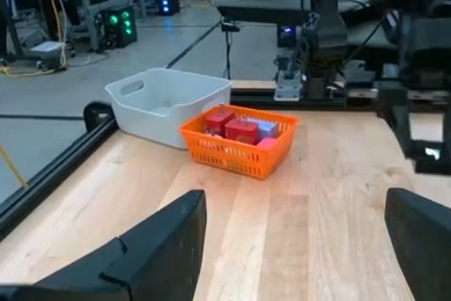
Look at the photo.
Prompt: Is the basket at pixel (231, 155) to the left or right of the white bin at pixel (162, 96) in the image?
Response: right

Prompt: On screen, must the white bin at pixel (162, 96) move down or up to reach the basket at pixel (231, 155)?
Response: down

Prompt: Tell me: is the white bin at pixel (162, 96) closer to or farther from the camera than the basket at pixel (231, 155)?
Response: farther

